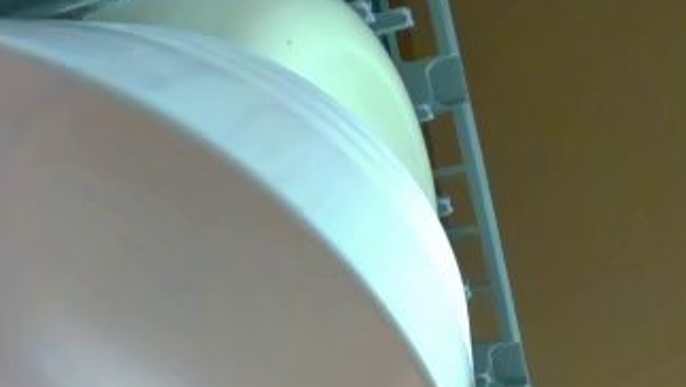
1. In this picture, how far from the camera is the point at column 232, row 309, in cm?
14.2 centimetres
2. please estimate depth for the point at column 234, row 337
Give it in cm.
14.5 centimetres
3. Distance from the point at column 111, row 294 to the point at column 232, row 309, in cm?
2.6 centimetres
4. Is it more than 43 centimetres from the camera to the point at column 366, row 60? (Y/N)
N
